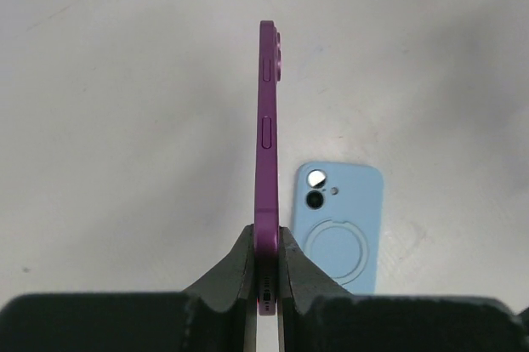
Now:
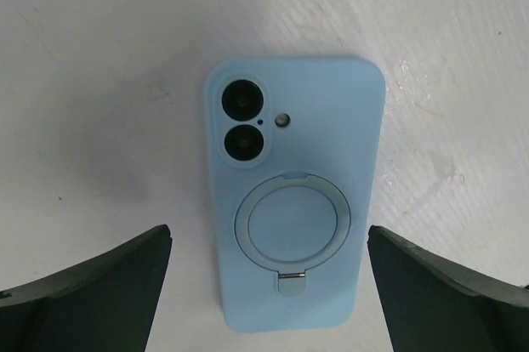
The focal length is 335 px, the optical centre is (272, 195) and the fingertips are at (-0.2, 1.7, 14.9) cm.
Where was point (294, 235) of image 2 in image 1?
[336, 258]
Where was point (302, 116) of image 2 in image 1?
[343, 191]
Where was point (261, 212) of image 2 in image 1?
[319, 240]
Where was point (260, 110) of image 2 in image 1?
[324, 184]
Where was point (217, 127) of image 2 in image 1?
[303, 190]
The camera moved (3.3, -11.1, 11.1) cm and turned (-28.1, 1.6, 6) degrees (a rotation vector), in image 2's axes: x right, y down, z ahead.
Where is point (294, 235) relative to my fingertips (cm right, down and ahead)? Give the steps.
Same point in image 1: (336, 258)
Lens distortion: small
Corrected for the turn = (336, 258) rotated by (28.1, -1.6, -6) degrees = (326, 83)
Disparity in y = 83 − 235 = -152 px
Pixels from centre = 83 − 195 = -112 px
Depth = (focal length × move down − pixels from centre × move ahead) ÷ disparity = (335 × (-11.1) − (-112) × 11.1) ÷ (-152) = (-3718.5 − (-1243.2)) ÷ (-152) = -2475.3 ÷ (-152) = 16.3 cm
Right of the camera = (x − centre x) × depth ÷ focal length = (294 − 272) × 16.3 ÷ 335 = 1.1 cm
Down from the camera = (y − centre y) × depth ÷ focal length = (235 − 195) × 16.3 ÷ 335 = 1.9 cm
From the fingertips = (right, down, depth) − fingertips = (1.1, 1.9, 16.3) − (-0.2, 1.7, 14.9) = (1.3, 0.2, 1.4) cm
If I closed now, would that point be between the fingertips? maybe
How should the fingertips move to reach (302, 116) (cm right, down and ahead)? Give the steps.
Same point in image 1: (343, 191)
Lens distortion: small
Corrected for the turn = (343, 191) rotated by (28.1, -1.6, -6) degrees = (332, 3)
Disparity in y = 3 − 116 = -113 px
Pixels from centre = 3 − 195 = -192 px
Depth = (focal length × move down − pixels from centre × move ahead) ÷ disparity = (335 × (-11.1) − (-192) × 11.1) ÷ (-113) = (-3718.5 − (-2131.2)) ÷ (-113) = -1587.3 ÷ (-113) = 14.0 cm
Right of the camera = (x − centre x) × depth ÷ focal length = (302 − 272) × 14.0 ÷ 335 = 1.3 cm
Down from the camera = (y − centre y) × depth ÷ focal length = (116 − 195) × 14.0 ÷ 335 = -3.3 cm
From the fingertips = (right, down, depth) − fingertips = (1.3, -3.3, 14.0) − (-0.2, 1.7, 14.9) = (1.5, -5.0, -0.9) cm
If I closed now, would that point be between the fingertips? no
